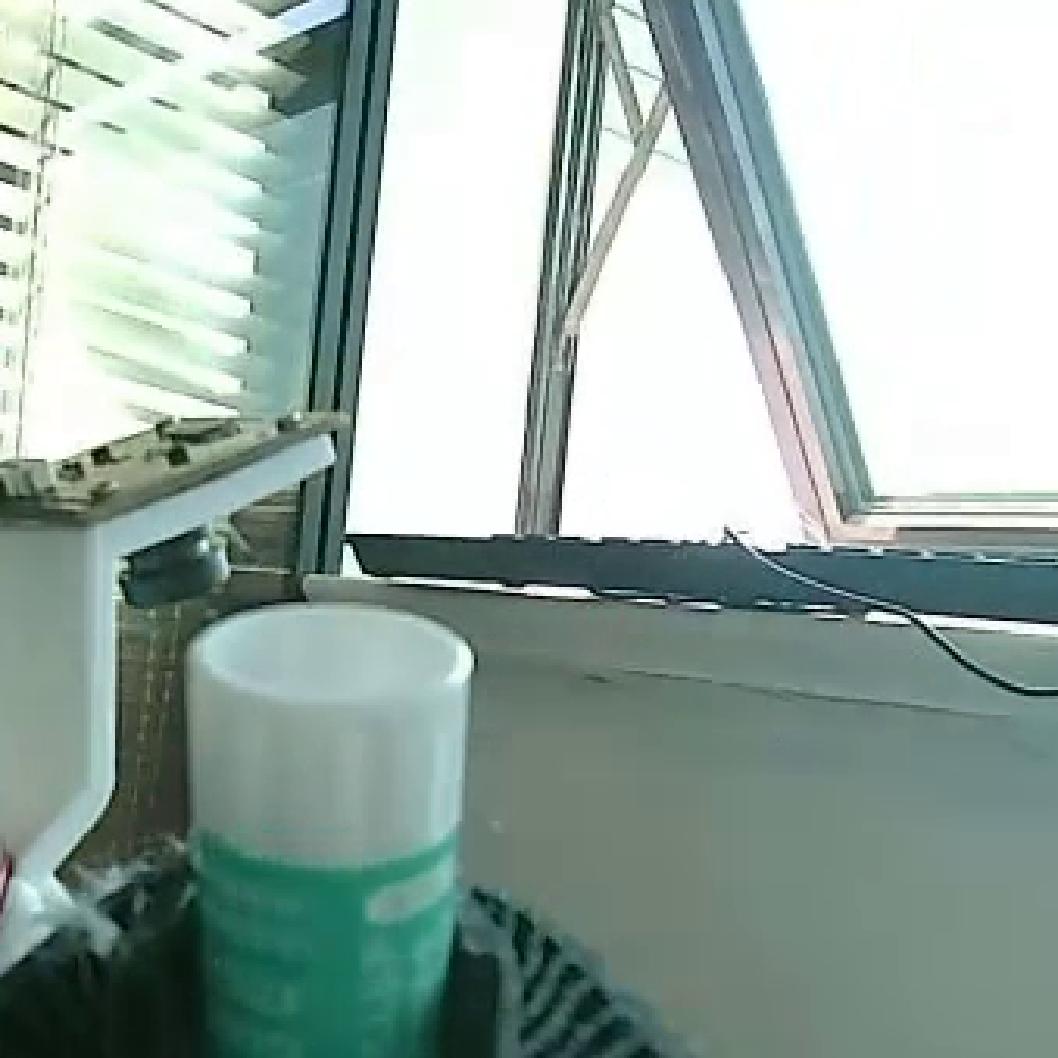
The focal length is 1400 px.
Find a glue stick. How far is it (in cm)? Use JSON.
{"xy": [326, 919], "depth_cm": 10.6}
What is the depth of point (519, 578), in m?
0.64
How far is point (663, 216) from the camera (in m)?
0.98
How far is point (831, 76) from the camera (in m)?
0.93
